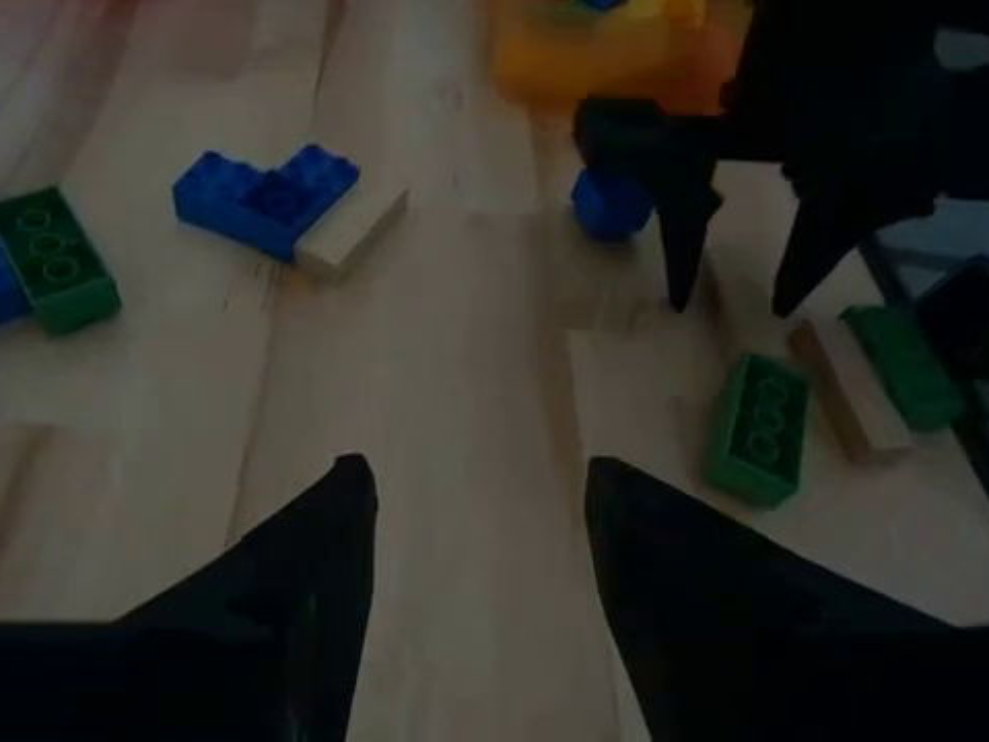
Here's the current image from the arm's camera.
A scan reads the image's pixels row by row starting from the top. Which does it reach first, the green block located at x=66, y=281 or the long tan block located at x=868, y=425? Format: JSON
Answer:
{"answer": "the green block"}
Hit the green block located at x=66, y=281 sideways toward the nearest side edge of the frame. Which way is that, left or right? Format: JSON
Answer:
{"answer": "left"}
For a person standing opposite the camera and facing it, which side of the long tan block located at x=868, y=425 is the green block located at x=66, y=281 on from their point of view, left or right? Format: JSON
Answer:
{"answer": "right"}
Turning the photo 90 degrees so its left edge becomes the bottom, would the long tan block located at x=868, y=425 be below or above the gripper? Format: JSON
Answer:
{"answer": "above"}
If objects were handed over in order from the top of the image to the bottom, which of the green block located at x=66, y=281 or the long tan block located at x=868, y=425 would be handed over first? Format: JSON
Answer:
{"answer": "the green block"}
